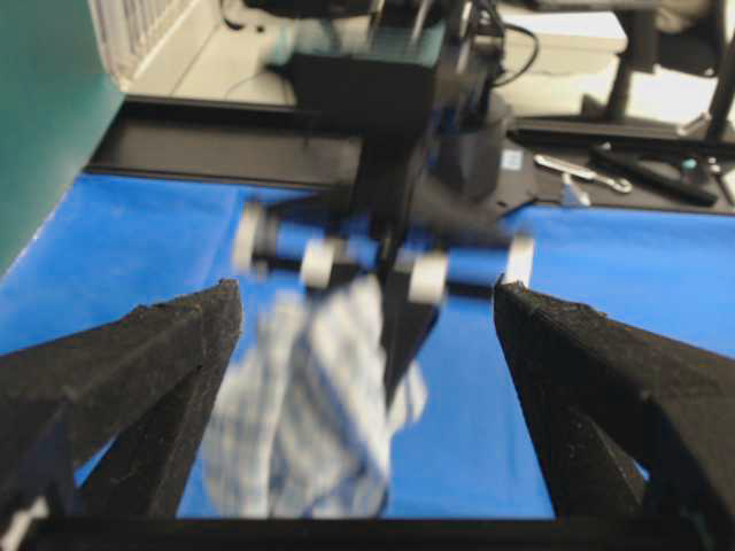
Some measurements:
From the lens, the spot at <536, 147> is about 87.2 centimeters away.
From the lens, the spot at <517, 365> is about 14.9 centimeters away.
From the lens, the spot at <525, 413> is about 14.4 centimeters away.
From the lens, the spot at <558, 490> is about 12.7 centimeters away.
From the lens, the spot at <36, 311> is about 59.9 centimeters away.
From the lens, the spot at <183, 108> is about 90.8 centimeters away.
